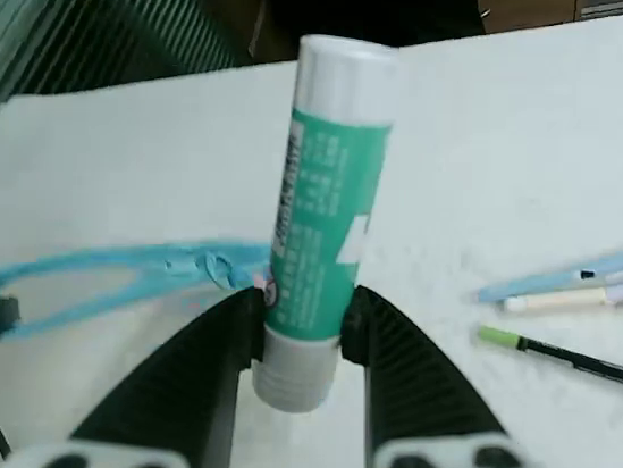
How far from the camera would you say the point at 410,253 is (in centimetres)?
40.8

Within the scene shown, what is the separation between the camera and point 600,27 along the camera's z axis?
1.448 ft

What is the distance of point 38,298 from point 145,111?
9.18 inches

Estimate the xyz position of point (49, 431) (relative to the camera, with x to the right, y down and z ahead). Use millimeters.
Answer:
(-224, 168, 445)

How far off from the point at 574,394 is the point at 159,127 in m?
0.47

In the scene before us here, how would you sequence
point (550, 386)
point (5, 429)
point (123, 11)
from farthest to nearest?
point (123, 11) → point (5, 429) → point (550, 386)

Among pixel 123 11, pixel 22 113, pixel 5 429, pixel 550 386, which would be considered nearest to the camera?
pixel 550 386

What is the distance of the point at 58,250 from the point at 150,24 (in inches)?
30.53

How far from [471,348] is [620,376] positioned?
9.1 centimetres

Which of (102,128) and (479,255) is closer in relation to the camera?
(479,255)

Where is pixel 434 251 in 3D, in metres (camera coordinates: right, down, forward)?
(0.097, 0.014, 0.402)

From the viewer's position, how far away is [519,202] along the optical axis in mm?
398

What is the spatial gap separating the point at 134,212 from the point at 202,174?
0.08 metres

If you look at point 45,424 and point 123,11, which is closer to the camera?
point 45,424

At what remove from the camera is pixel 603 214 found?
37.3 centimetres

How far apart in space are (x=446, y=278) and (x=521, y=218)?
0.07m

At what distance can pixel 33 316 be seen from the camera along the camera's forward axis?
0.51 m

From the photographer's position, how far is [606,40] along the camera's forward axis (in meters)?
0.43

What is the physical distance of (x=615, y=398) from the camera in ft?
1.05

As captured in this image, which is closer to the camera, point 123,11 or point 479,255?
point 479,255

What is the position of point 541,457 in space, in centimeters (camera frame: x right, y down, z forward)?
(14.4, 13.9, 32.0)

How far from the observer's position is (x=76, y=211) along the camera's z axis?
21.86 inches

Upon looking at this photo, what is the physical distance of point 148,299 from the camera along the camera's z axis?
0.47m
